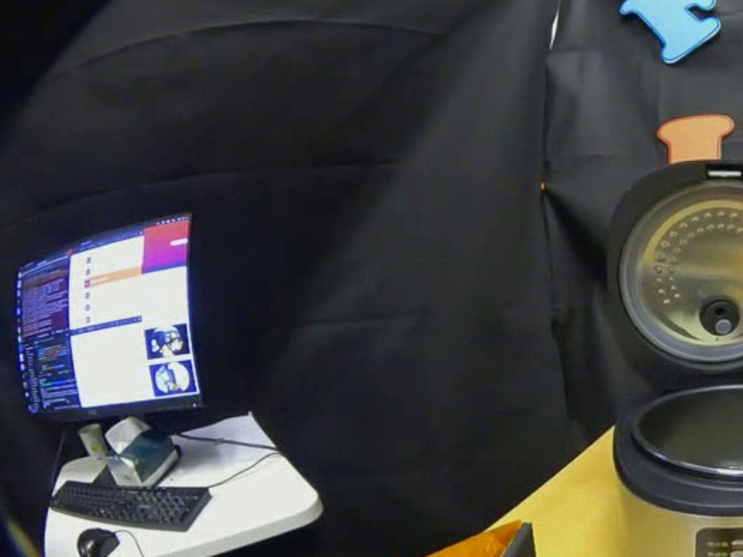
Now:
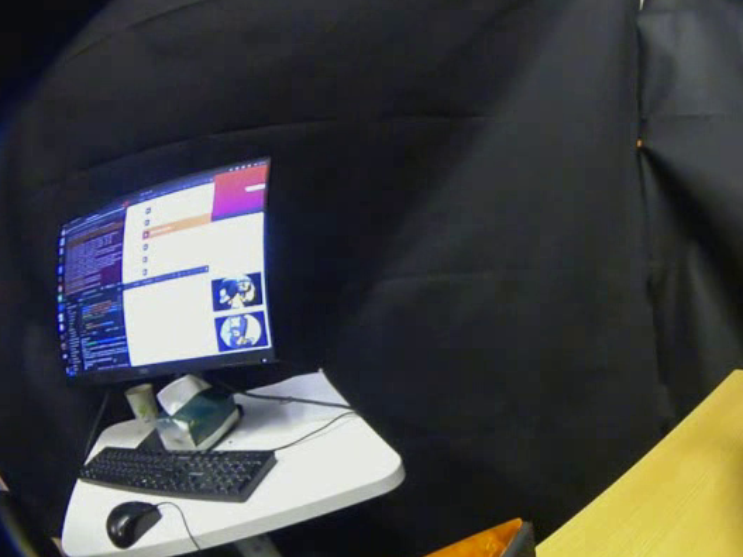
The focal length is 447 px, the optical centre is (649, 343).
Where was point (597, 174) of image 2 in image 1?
[500, 217]
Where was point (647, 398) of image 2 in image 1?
[560, 432]
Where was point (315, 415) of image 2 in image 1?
[243, 455]
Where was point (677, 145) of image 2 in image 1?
[578, 187]
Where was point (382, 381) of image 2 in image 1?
[304, 422]
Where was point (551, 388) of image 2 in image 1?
[465, 426]
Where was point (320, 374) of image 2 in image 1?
[249, 416]
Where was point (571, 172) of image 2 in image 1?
[476, 216]
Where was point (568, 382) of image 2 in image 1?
[481, 420]
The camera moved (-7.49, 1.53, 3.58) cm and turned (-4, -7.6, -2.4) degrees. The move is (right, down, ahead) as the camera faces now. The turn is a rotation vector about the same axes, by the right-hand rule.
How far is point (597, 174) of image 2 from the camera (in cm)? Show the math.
Same point in image 1: (500, 217)
Lens distortion: too large to triangulate
Estimated depth ≈ 84.4 cm
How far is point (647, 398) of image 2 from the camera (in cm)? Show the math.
Same point in image 1: (560, 432)
Lens distortion: too large to triangulate
Estimated depth ≈ 100.0 cm
